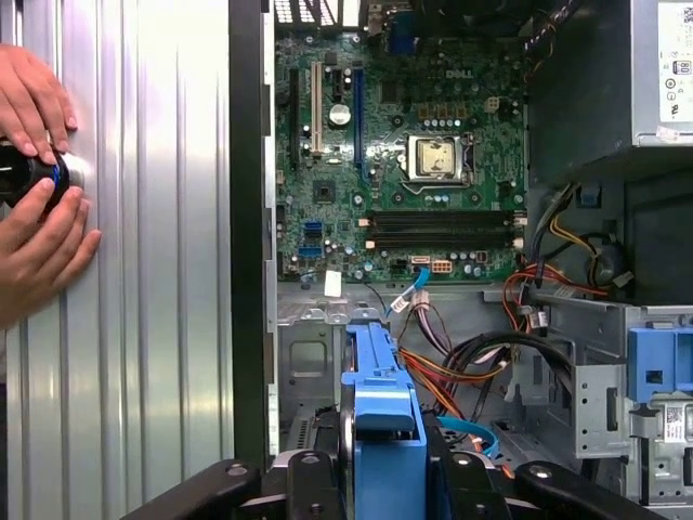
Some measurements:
From the lens, pixel (x=323, y=494) is about 0.092 meters away.
Of pixel (x=269, y=56) and pixel (x=233, y=479), nearest the camera position is pixel (x=233, y=479).
Between pixel (x=460, y=127) and pixel (x=665, y=34), the one that comes first in depth is pixel (x=665, y=34).
